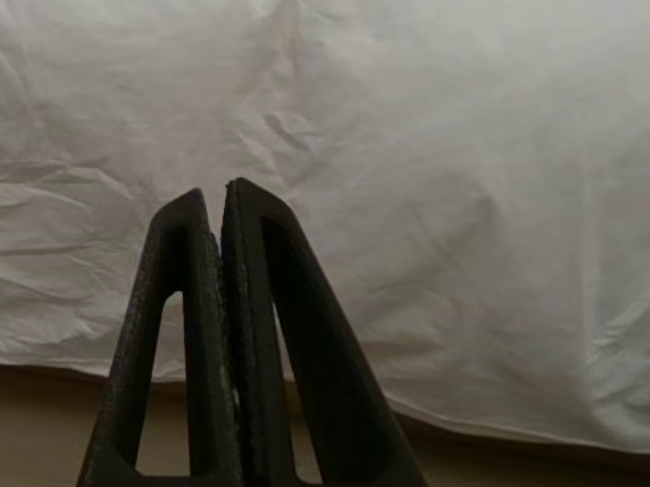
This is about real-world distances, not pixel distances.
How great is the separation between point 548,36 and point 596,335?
0.221 m

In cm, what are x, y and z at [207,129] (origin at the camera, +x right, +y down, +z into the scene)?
(-8.3, -8.0, 60.7)

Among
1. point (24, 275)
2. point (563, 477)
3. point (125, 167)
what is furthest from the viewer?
point (563, 477)

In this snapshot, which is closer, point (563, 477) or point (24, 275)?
point (24, 275)

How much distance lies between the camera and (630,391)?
72.0 cm

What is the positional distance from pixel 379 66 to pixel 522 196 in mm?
130

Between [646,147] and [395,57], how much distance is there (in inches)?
6.82

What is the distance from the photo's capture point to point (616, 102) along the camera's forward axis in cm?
61.5

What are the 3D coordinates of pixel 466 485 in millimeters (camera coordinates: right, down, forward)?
(147, 263, 994)

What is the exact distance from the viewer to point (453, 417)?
755 millimetres

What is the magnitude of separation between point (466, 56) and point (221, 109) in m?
0.164

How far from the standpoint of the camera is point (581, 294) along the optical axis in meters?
0.665

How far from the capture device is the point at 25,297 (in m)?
0.685

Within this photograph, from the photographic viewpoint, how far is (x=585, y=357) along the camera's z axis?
693 millimetres

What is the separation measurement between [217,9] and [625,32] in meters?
0.264

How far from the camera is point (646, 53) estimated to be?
2.020 feet

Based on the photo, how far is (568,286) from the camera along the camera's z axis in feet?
2.162

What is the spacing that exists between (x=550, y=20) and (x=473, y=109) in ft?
0.247

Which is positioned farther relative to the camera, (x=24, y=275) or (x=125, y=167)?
(x=24, y=275)

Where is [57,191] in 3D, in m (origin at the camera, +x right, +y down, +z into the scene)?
(-0.198, -0.039, 0.626)

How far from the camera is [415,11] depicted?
0.604 meters

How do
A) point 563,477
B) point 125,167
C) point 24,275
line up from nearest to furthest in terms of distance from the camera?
point 125,167 < point 24,275 < point 563,477
